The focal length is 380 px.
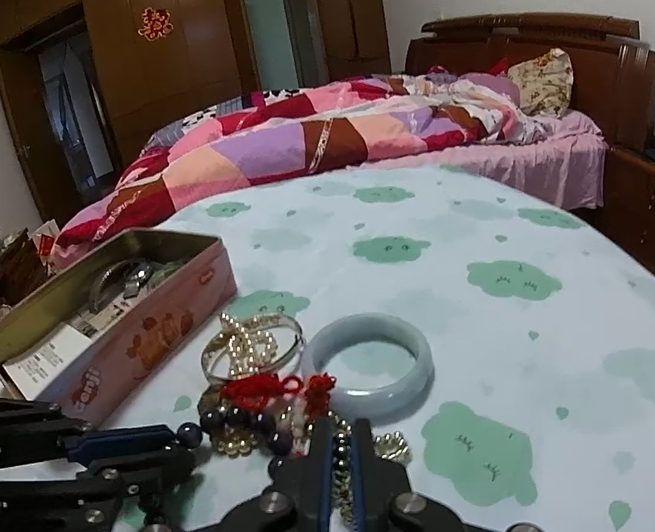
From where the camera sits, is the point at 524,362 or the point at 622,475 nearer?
the point at 622,475

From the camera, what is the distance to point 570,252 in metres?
0.27

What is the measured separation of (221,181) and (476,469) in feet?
3.12

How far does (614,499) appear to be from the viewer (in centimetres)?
10.1

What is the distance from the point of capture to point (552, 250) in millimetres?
275

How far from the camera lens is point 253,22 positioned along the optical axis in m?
3.40

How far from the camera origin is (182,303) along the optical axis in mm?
258

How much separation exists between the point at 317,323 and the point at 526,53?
205.8cm

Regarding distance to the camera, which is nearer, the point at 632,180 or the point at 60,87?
the point at 632,180

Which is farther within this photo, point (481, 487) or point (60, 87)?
point (60, 87)

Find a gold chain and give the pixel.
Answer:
(348, 493)

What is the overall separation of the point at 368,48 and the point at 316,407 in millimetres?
3801

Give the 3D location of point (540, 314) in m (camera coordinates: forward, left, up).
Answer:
(0.218, -0.139, -0.027)

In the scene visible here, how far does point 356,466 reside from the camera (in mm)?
87

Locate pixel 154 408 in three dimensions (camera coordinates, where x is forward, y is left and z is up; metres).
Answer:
(0.206, 0.110, -0.085)

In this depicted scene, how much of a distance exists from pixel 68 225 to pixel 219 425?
1.03 metres

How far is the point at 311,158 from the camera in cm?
102.6

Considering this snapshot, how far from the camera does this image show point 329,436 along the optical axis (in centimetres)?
10.2
